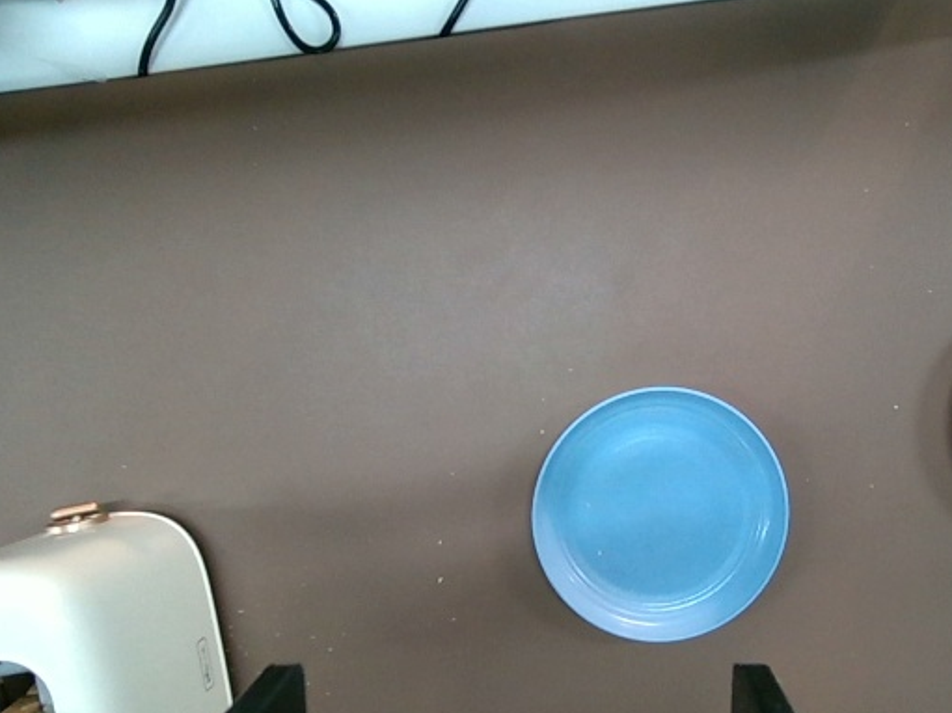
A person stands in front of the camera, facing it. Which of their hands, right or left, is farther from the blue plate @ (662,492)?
Right.
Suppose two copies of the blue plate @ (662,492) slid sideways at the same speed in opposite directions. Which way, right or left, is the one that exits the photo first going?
Right.
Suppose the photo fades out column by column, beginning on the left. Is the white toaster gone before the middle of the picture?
Yes.
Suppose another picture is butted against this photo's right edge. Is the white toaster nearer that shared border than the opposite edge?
No.
